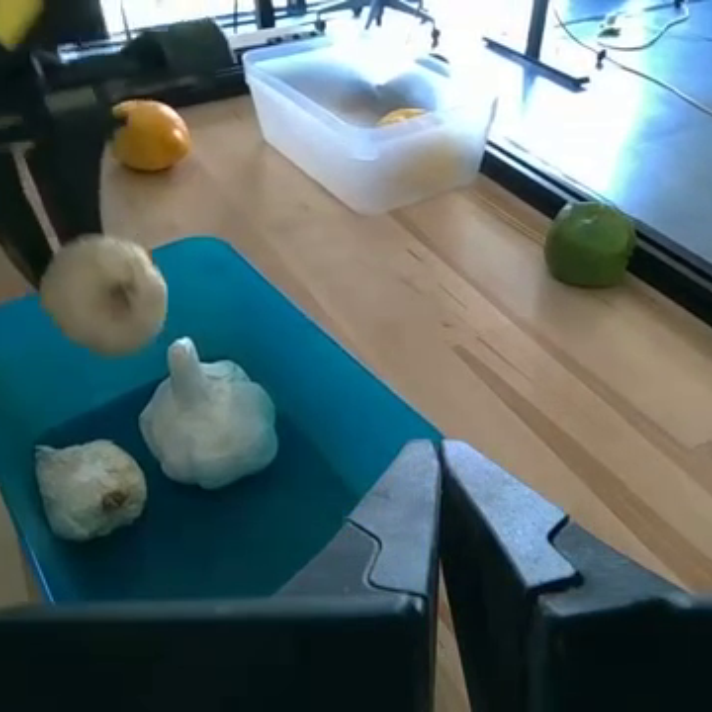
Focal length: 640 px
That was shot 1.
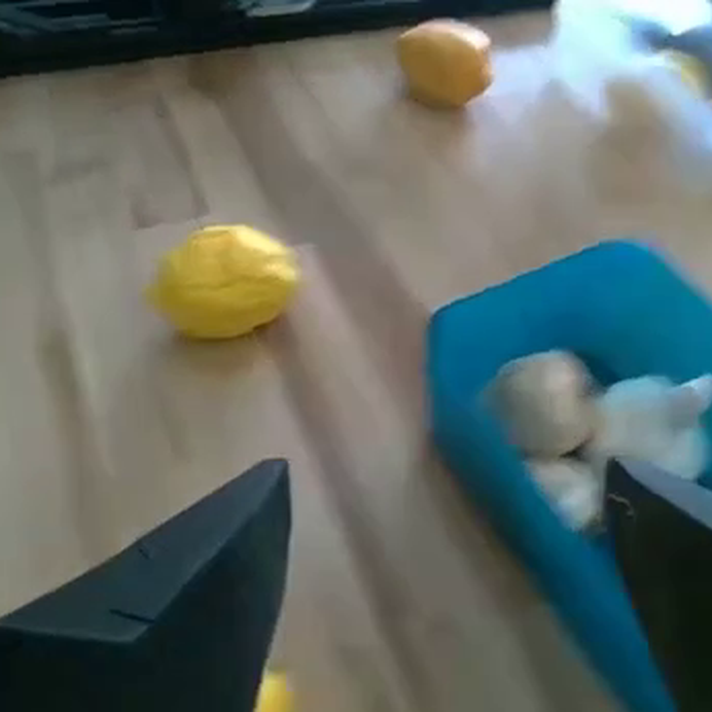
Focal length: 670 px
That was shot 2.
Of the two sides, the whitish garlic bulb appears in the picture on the right.
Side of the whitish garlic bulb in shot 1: left.
